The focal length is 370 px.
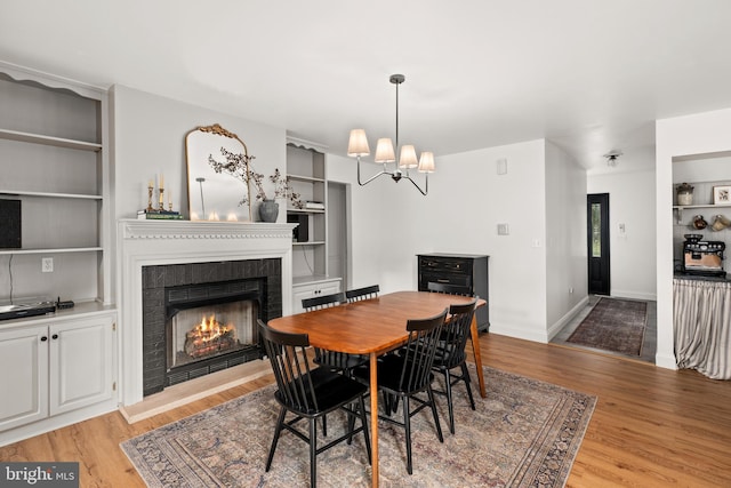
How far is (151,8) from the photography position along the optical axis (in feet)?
6.29

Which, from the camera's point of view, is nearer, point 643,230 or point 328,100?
point 328,100

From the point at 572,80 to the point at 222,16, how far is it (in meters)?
2.48

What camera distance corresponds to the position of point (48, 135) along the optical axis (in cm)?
290

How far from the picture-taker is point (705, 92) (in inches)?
118

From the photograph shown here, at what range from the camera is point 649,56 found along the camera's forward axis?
2.41 metres

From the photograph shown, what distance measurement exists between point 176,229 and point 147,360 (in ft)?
3.54

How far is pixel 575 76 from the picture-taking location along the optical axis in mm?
2703

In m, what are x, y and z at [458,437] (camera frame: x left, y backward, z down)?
(-0.62, -2.45, 1.29)

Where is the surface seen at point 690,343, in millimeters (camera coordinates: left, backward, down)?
(-3220, -3629, 985)

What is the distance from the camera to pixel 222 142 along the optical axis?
3488 mm

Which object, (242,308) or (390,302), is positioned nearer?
(390,302)

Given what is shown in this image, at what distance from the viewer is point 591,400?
117 inches

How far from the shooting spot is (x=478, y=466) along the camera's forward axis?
7.05 feet

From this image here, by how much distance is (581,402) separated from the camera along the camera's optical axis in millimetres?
2926

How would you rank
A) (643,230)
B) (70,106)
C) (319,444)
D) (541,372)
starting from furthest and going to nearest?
(643,230) → (541,372) → (70,106) → (319,444)

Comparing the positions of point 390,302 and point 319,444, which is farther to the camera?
point 390,302

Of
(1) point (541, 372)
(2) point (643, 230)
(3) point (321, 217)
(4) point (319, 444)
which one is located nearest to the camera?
(4) point (319, 444)

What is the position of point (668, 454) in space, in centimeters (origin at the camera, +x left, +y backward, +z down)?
(-188, -227, 130)

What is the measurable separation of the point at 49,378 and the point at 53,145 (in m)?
1.76

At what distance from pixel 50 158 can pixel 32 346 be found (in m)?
1.45

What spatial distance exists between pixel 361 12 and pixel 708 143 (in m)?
3.64

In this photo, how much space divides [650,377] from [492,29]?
11.3 feet
